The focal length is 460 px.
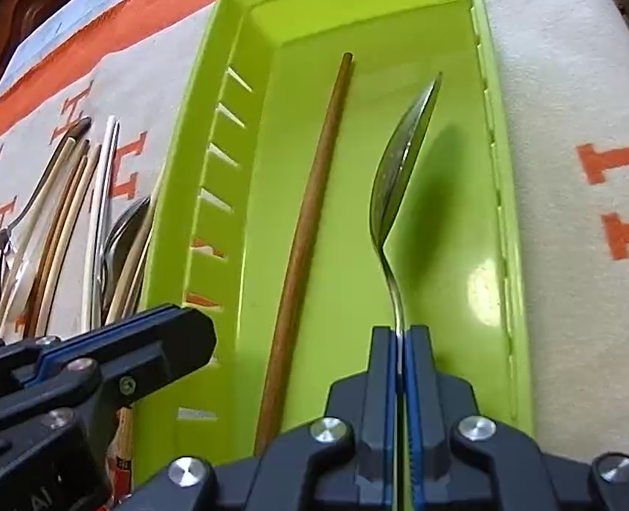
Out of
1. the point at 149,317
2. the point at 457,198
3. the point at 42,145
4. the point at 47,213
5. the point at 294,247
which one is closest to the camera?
the point at 149,317

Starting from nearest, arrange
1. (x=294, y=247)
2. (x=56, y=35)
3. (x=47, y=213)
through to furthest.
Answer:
1. (x=294, y=247)
2. (x=47, y=213)
3. (x=56, y=35)

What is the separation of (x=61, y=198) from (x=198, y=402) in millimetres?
193

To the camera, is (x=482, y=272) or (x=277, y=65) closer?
(x=482, y=272)

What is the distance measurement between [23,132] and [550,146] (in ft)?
1.461

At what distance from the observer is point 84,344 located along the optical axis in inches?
4.52

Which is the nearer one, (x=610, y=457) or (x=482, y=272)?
(x=610, y=457)

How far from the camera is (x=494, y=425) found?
7.8cm

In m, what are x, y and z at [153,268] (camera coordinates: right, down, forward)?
(-0.057, 0.005, 0.152)

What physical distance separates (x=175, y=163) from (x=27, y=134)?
30.5 centimetres

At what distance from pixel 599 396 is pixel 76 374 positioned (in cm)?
14.4

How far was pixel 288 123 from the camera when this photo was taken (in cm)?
20.2

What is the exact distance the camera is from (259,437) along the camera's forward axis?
159 millimetres

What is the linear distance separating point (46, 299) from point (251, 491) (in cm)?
24.4

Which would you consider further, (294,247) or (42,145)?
(42,145)

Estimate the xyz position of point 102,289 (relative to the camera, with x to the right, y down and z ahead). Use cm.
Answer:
(-11.3, 1.9, 22.4)

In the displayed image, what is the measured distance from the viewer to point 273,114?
20.7 centimetres

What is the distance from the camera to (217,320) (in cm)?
17.3

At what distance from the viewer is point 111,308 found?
0.713 ft

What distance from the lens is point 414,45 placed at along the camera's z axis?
0.184m

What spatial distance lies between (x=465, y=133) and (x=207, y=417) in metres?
0.145

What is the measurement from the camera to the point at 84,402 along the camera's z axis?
8.9 cm

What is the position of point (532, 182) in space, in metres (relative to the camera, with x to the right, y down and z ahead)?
(0.076, -0.025, 0.144)
